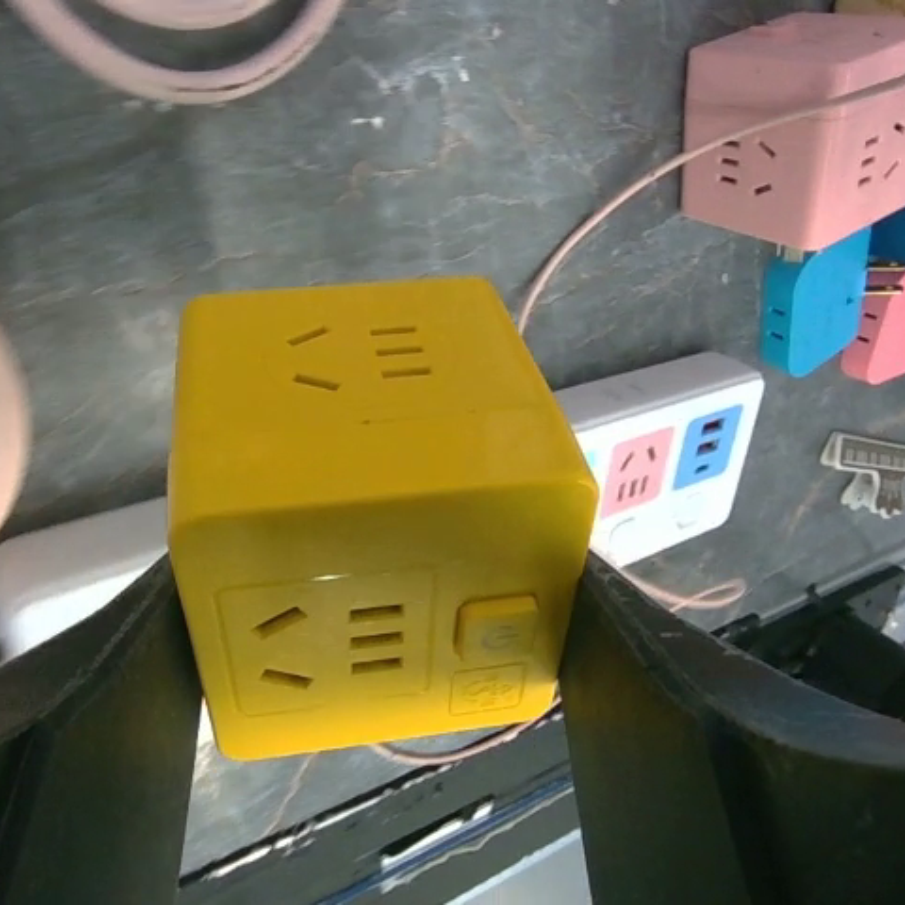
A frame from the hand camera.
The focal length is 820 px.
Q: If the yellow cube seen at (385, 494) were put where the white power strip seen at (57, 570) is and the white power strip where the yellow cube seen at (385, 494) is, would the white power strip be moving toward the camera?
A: yes
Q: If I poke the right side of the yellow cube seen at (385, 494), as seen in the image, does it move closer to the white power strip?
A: yes
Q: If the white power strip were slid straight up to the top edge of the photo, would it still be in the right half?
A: no
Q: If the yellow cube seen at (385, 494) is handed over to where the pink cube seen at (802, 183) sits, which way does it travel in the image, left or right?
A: right
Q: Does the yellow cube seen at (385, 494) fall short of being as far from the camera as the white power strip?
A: yes
